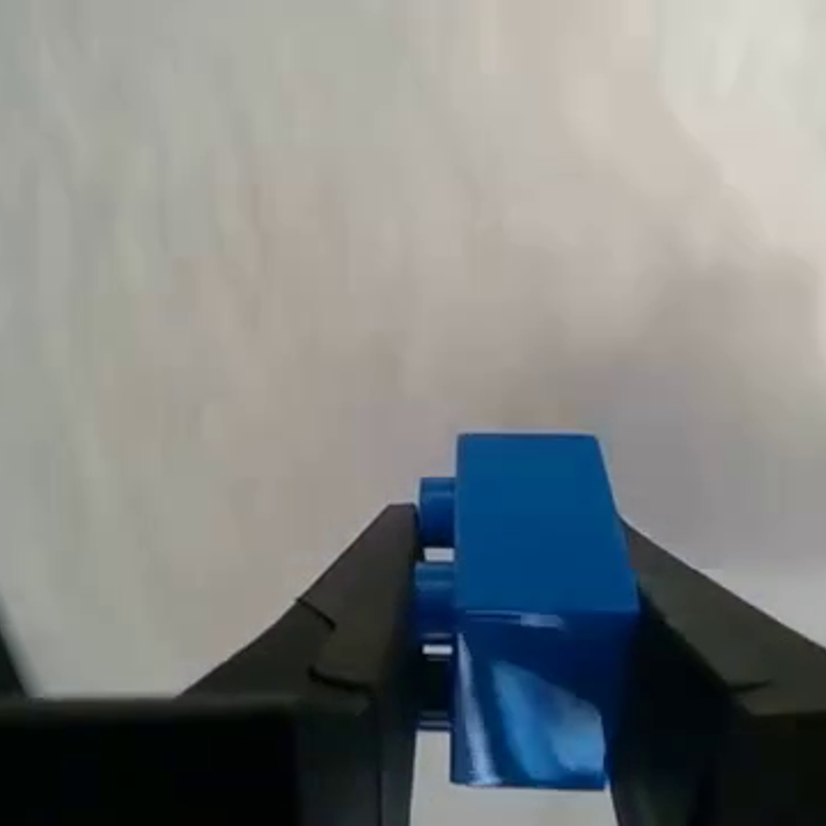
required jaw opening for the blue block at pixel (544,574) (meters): 0.02
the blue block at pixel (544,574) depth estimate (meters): 0.08
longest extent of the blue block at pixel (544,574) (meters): 0.04
